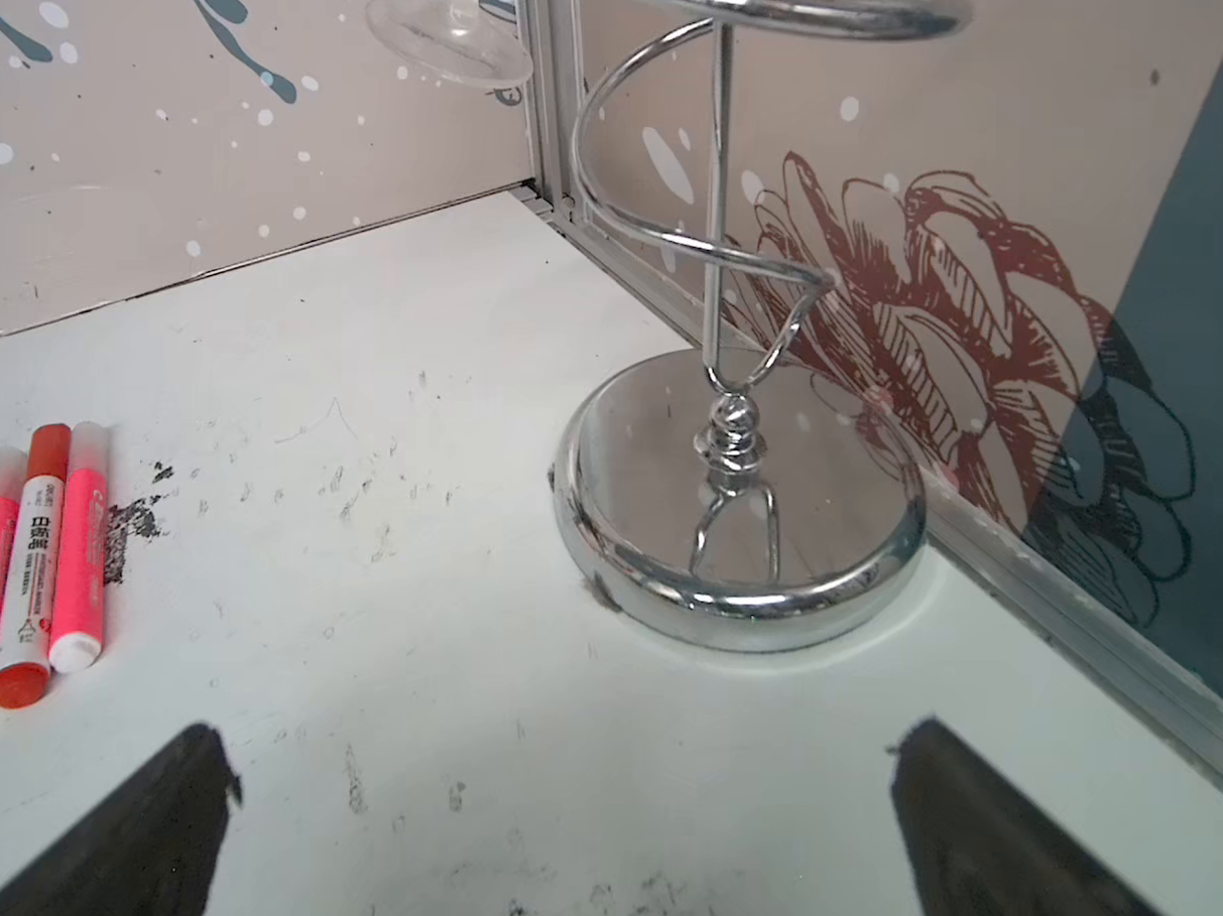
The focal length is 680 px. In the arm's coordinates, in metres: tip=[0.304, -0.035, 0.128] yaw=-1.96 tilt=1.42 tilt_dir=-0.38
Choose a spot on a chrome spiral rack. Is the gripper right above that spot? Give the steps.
Chrome spiral rack: at (740, 507)
Going straight down, the gripper lands: below the picture
Offset right in the picture ≈ 0.064 m
Offset up in the picture ≈ 0.133 m
Picture right, in the arm's axes = (cos(yaw), sin(yaw)) = (cos(-1.96), sin(-1.96)) = (-0.379, -0.925)
Picture up, in the arm's axes = (-sin(yaw), cos(yaw)) = (0.925, -0.379)
Move = offset right * picture right + offset up * picture up = 0.064 * (-0.379, -0.925) + 0.133 * (0.925, -0.379) = (0.099, -0.110) m
Goal = tip + move = (0.304, -0.035) + (0.099, -0.110) = (0.403, -0.145) m
Distance to move = sqrt(0.099^2 + (-0.110)^2) = 0.148 m
Lined up (within 0.02 m)? 0.148 >= 0.02, so no
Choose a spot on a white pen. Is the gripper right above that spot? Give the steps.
White pen: at (29, 556)
Going straight down, the gripper lands: below the picture
Offset right in the picture ≈ -0.217 m
Offset up in the picture ≈ 0.134 m
Picture right, in the arm's axes = (cos(yaw), sin(yaw)) = (cos(-1.96), sin(-1.96)) = (-0.379, -0.925)
Picture up, in the arm's axes = (-sin(yaw), cos(yaw)) = (0.925, -0.379)
Move = offset right * picture right + offset up * picture up = -0.217 * (-0.379, -0.925) + 0.134 * (0.925, -0.379) = (0.206, 0.150) m
Goal = tip + move = (0.304, -0.035) + (0.206, 0.150) = (0.510, 0.115) m
Distance to move = sqrt(0.206^2 + 0.150^2) = 0.255 m
Lined up (within 0.02 m)? 0.255 >= 0.02, so no
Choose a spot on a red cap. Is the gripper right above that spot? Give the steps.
Red cap: at (47, 448)
Going straight down, the gripper lands: below the picture
Offset right in the picture ≈ -0.247 m
Offset up in the picture ≈ 0.195 m
Picture right, in the arm's axes = (cos(yaw), sin(yaw)) = (cos(-1.96), sin(-1.96)) = (-0.379, -0.925)
Picture up, in the arm's axes = (-sin(yaw), cos(yaw)) = (0.925, -0.379)
Move = offset right * picture right + offset up * picture up = -0.247 * (-0.379, -0.925) + 0.195 * (0.925, -0.379) = (0.274, 0.155) m
Goal = tip + move = (0.304, -0.035) + (0.274, 0.155) = (0.578, 0.120) m
Distance to move = sqrt(0.274^2 + 0.155^2) = 0.315 m
Lined up (within 0.02 m)? 0.315 >= 0.02, so no
